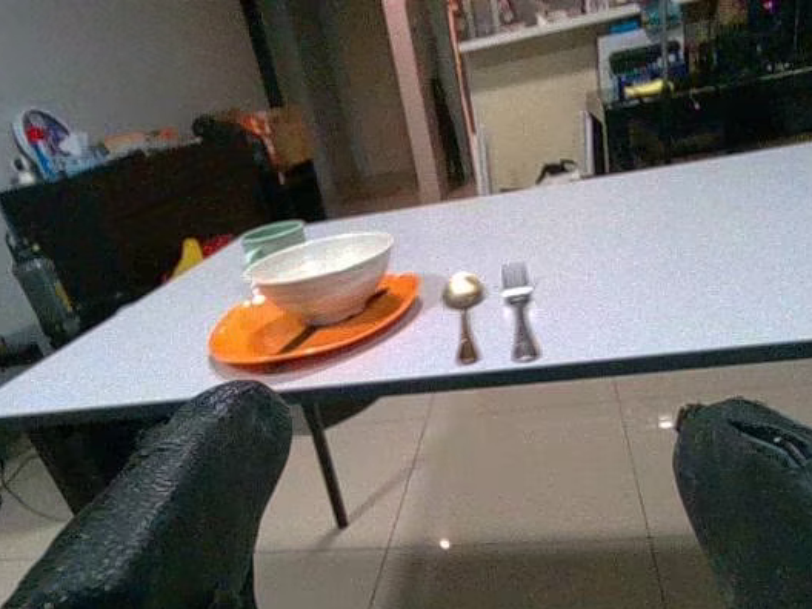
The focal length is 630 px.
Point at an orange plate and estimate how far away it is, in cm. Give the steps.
Location: (240, 334)
Endpoints: (208, 346), (411, 308)
Size in pixels = sqrt((411 - 208)^2 + (346 - 308)^2) = 207 px
Actual size ≈ 19.6 cm
Depth = focal length * actual size / size in pixels = 630 * 19.6 / 207 = 59.7 cm
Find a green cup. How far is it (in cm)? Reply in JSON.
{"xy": [274, 240], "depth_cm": 73.0}
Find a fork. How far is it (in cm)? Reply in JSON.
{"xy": [519, 302], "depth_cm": 57.3}
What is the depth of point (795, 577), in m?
0.071
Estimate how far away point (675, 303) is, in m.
0.511
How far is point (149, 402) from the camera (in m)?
0.549
